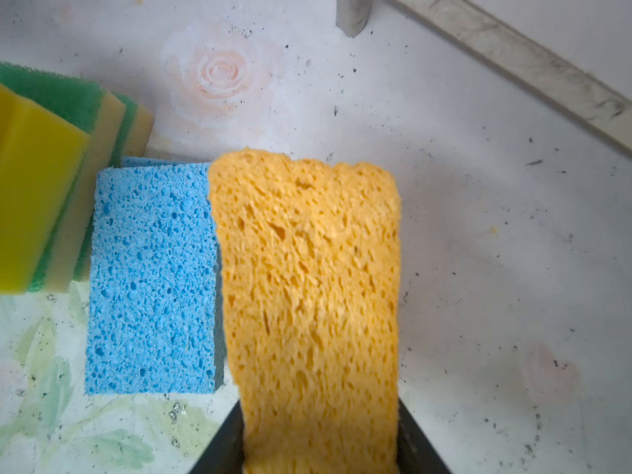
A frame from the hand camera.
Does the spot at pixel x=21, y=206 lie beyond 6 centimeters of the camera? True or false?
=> True
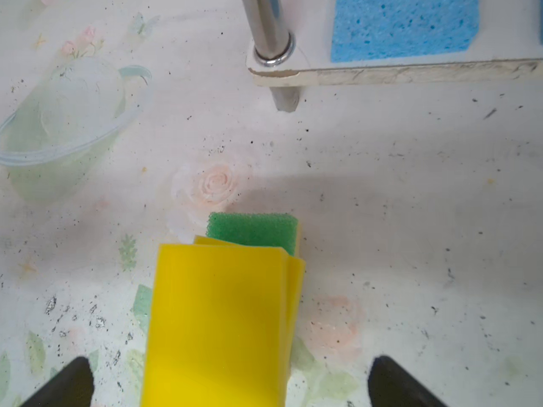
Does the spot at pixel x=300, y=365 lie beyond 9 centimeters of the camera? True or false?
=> True
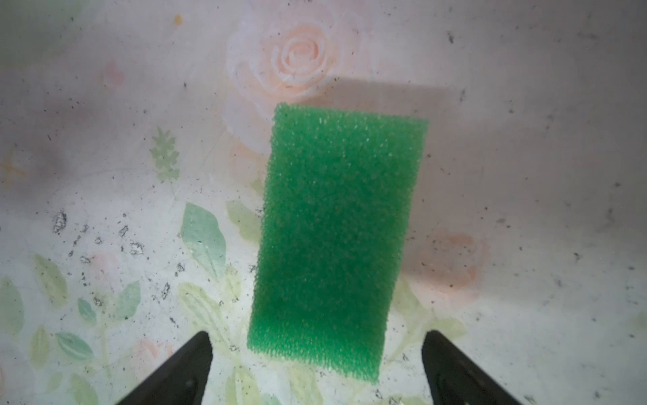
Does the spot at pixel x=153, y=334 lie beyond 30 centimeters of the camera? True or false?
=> False
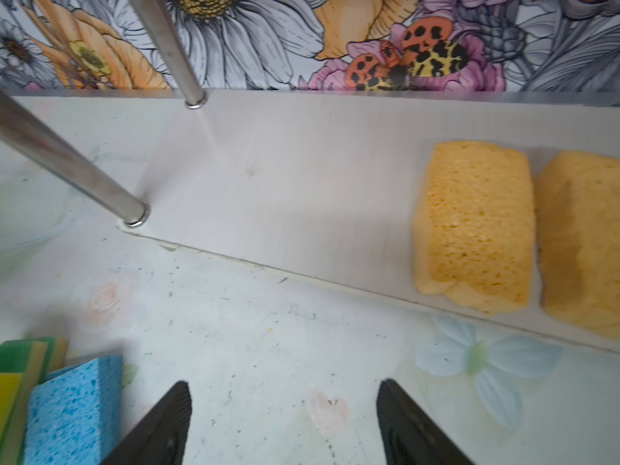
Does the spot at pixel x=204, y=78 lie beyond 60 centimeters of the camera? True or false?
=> False
